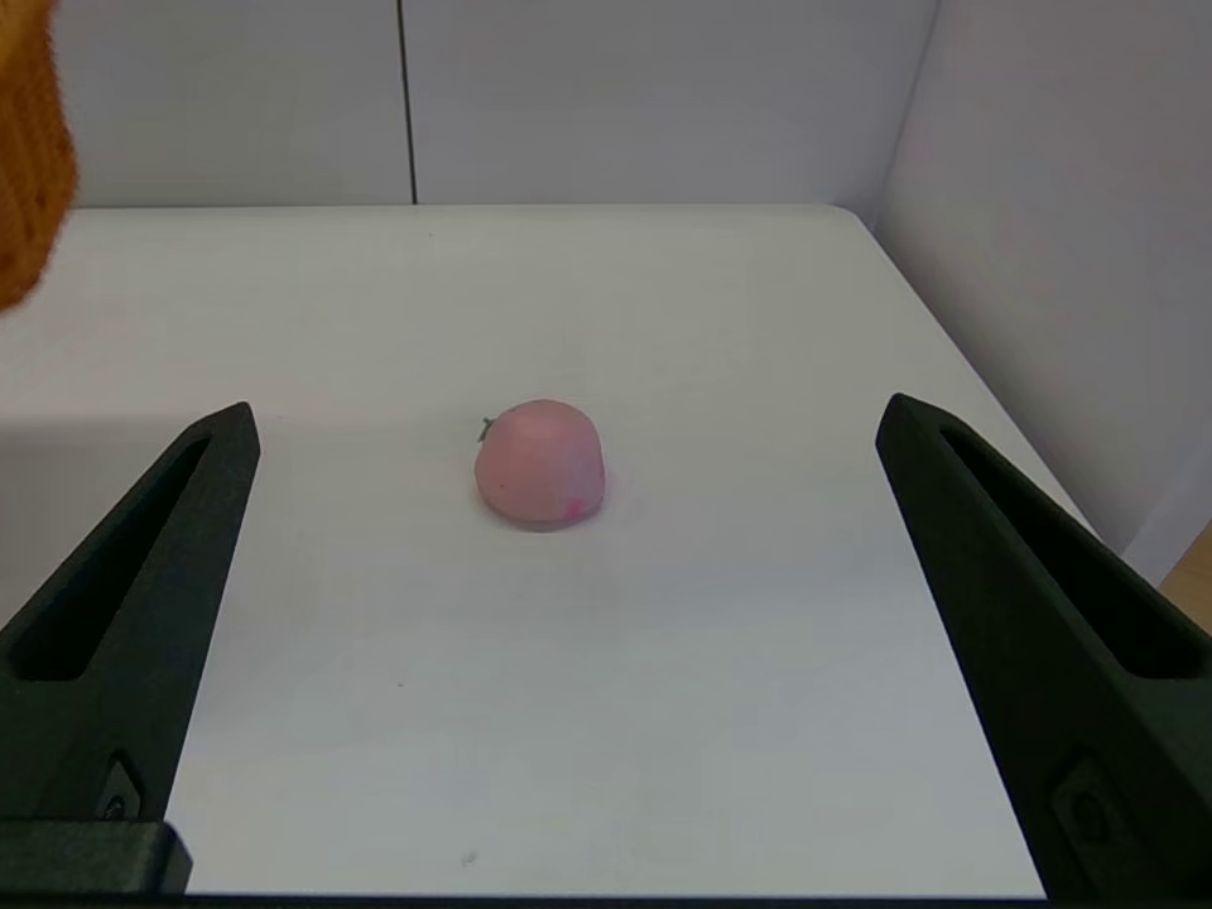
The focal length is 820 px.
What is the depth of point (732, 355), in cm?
52.9
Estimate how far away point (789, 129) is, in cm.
67.4
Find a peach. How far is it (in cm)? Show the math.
Position in the image: (540, 462)
Edge pixels: (475, 477), (603, 454)
Apparent size = sqrt((603 - 475)^2 + (477 - 454)^2) = 130 px
Real size ≈ 6.3 cm
Distance from the camera = focal length * real size / apparent size = 820 * 6.3 / 130 = 39.7 cm
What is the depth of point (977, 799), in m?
0.292
